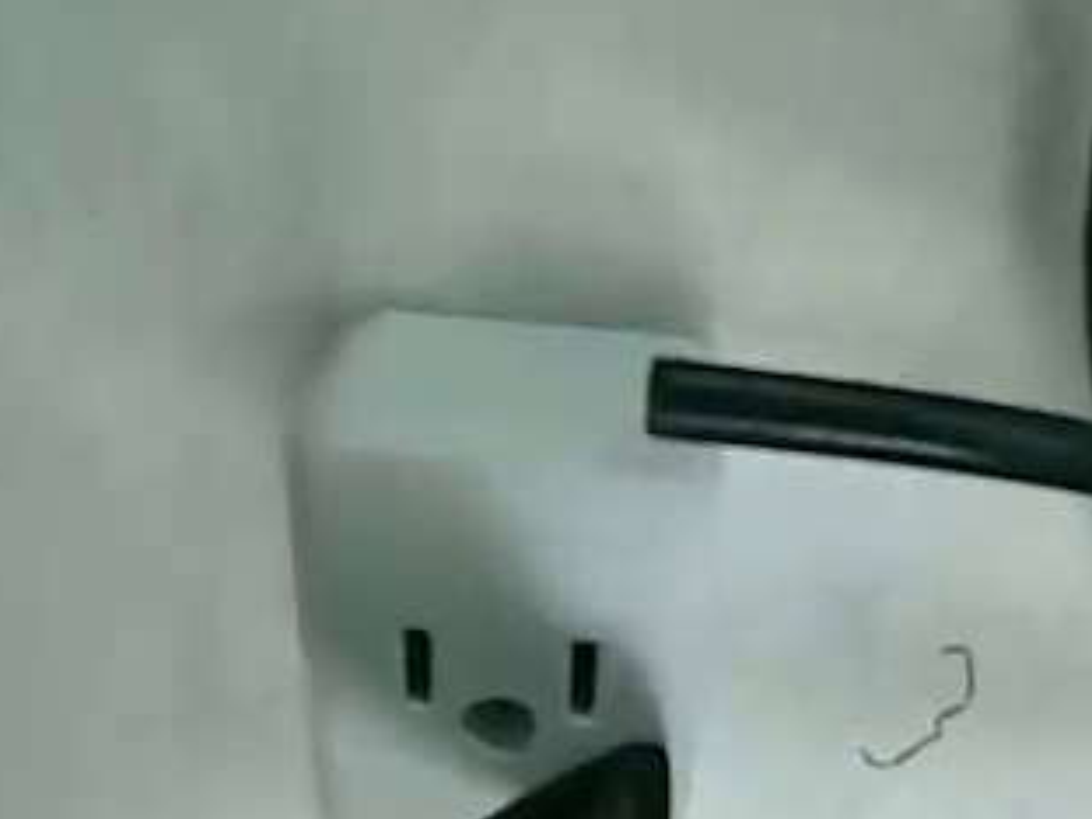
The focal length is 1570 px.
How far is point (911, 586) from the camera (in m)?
0.128
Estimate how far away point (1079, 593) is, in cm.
12.7
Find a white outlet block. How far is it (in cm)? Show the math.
Pixel: (502, 540)
Opposite edges: (302, 607), (694, 607)
Apparent size = 694 - 302 = 392 px
Physical size ≈ 3.3 cm
Depth = focal length × physical size / apparent size = 1570 × 3.3 / 392 = 13.2 cm
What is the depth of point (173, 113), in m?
0.113
